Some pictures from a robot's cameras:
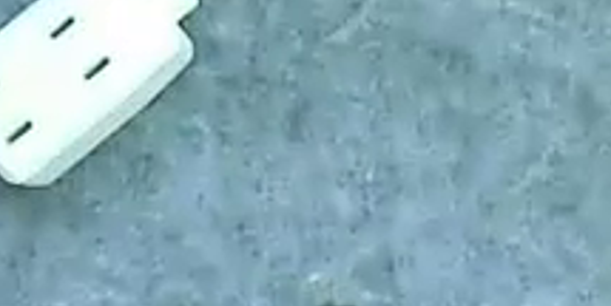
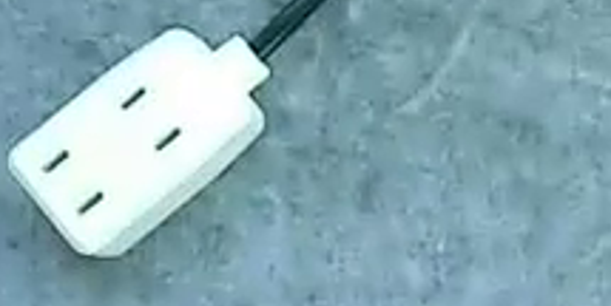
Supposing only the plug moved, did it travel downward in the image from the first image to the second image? yes
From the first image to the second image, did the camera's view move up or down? up
